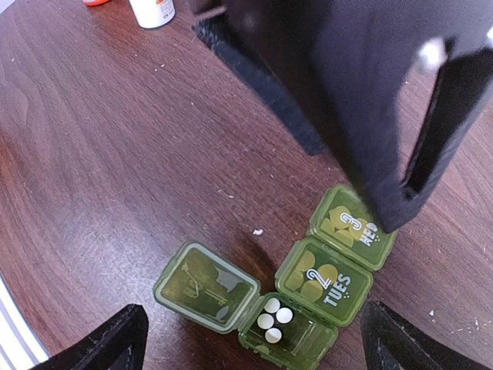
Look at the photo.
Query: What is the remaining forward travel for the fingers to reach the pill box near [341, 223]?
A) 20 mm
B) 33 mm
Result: B) 33 mm
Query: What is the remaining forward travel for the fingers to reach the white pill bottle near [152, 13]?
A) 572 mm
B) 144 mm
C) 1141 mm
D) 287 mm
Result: B) 144 mm
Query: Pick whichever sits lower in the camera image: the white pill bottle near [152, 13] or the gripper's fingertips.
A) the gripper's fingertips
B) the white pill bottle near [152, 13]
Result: A) the gripper's fingertips
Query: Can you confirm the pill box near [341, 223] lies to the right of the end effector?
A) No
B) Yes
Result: B) Yes
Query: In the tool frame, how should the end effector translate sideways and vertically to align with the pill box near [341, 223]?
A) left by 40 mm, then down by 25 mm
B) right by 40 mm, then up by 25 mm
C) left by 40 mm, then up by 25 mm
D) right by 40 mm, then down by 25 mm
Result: B) right by 40 mm, then up by 25 mm
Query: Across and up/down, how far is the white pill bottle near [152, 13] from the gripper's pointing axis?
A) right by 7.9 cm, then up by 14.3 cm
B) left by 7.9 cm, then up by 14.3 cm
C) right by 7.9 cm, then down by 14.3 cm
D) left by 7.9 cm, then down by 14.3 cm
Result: B) left by 7.9 cm, then up by 14.3 cm
